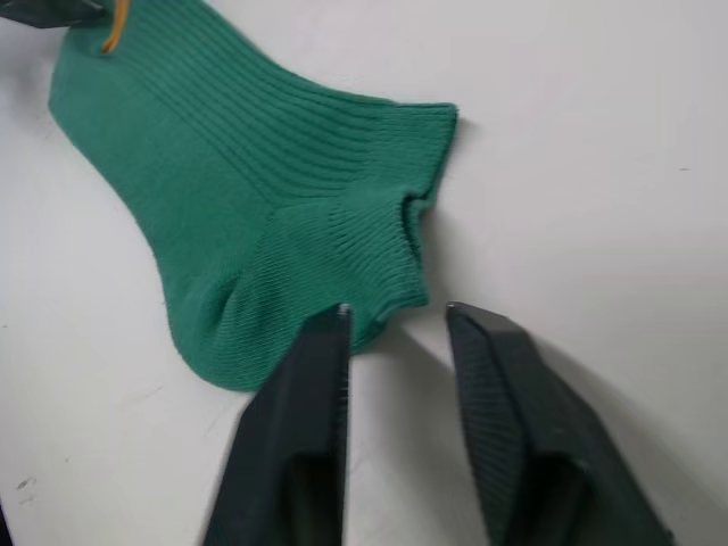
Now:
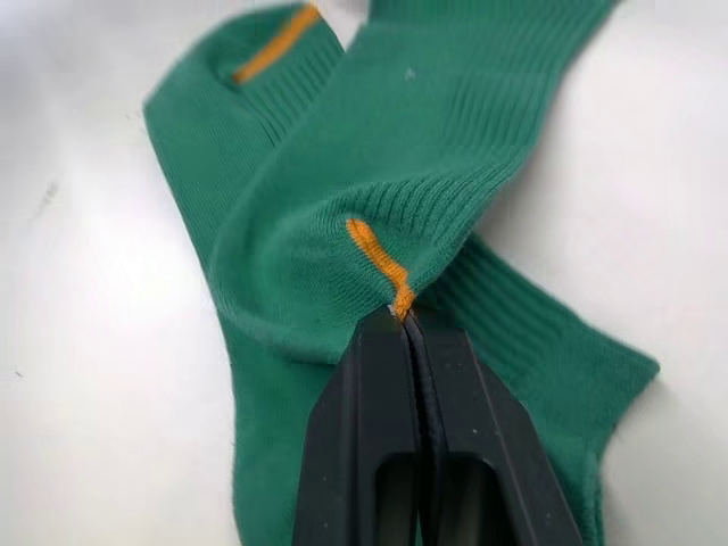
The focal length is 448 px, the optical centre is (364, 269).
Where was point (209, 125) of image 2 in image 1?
[103, 92]
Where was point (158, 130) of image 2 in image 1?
[70, 112]
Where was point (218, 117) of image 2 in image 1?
[108, 84]
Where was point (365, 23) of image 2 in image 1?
out of view
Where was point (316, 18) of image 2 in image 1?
out of view
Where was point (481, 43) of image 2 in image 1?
out of view
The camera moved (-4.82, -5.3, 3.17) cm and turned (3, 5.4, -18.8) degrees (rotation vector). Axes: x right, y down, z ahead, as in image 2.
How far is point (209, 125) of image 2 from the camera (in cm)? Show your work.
In image 1: (103, 92)
Lens distortion: small
Corrected for the turn = (103, 92) rotated by (-3, -5.4, 18.8) degrees = (123, 26)
Disparity in y = 26 - 125 = -99 px
Pixels from centre = 26 - 269 = -243 px
Depth = (focal length × move down - pixels from centre × move ahead) / disparity = (448 × (-5.3) - (-243) × 3.17) / (-99) = (-2374.4 - (-770.31)) / (-99) = -1604.09 / (-99) = 16.2 cm
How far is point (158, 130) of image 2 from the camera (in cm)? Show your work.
In image 1: (70, 112)
Lens distortion: small
Corrected for the turn = (70, 112) rotated by (-3, -5.4, 18.8) degrees = (81, 33)
Disparity in y = 33 - 130 = -97 px
Pixels from centre = 33 - 269 = -236 px
Depth = (focal length × move down - pixels from centre × move ahead) / disparity = (448 × (-5.3) - (-236) × 3.17) / (-97) = (-2374.4 - (-748.12)) / (-97) = -1626.28 / (-97) = 16.8 cm
